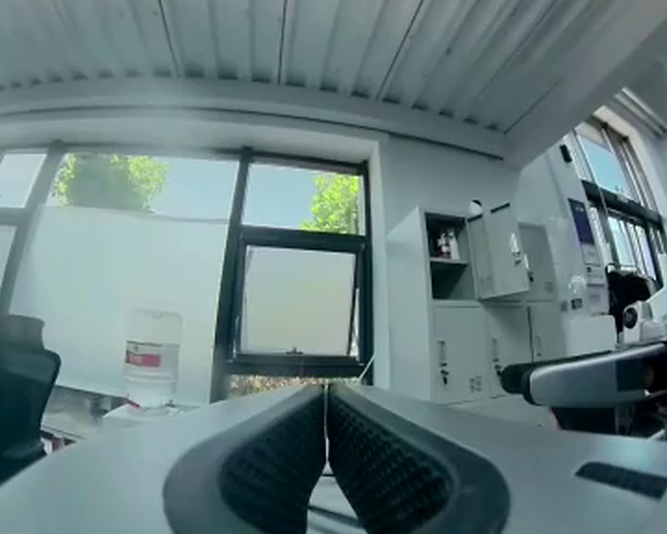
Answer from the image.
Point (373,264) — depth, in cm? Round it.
Approximately 207 centimeters.

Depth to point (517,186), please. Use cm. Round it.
Its depth is about 236 centimeters.

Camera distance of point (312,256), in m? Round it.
It's about 2.14 meters away.

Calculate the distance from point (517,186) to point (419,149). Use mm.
Somewhere around 1086 millimeters.

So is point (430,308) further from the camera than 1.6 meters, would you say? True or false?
False.

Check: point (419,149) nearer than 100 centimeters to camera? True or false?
False.

